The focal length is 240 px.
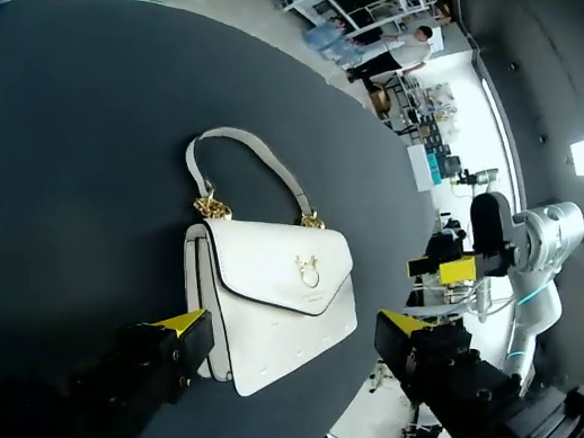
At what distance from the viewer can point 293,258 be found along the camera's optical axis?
21.2 cm

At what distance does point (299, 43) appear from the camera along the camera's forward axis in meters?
2.44

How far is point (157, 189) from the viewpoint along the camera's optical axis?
0.18m

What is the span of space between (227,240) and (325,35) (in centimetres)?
337.2

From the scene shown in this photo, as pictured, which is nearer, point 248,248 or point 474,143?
point 248,248

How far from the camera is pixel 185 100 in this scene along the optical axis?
0.21m

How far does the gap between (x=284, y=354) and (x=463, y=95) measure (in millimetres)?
6565

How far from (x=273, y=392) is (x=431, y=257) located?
28.3 centimetres

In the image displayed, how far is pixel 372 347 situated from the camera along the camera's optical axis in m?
0.46

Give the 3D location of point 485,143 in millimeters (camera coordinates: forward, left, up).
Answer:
(4046, -4537, 1863)

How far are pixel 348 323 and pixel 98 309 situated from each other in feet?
0.88

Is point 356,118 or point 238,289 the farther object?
point 356,118

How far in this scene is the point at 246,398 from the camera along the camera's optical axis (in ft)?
0.65

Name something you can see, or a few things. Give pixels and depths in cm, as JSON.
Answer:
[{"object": "bag", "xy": [276, 296], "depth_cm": 18.3}]

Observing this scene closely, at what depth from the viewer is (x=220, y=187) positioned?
231 mm

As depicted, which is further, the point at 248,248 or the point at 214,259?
the point at 248,248

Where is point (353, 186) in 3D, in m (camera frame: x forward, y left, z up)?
(0.501, -0.132, 0.071)

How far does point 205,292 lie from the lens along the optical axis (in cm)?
15.9
